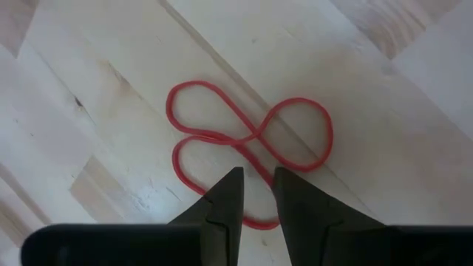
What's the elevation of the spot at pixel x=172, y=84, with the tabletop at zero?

0.0 centimeters.

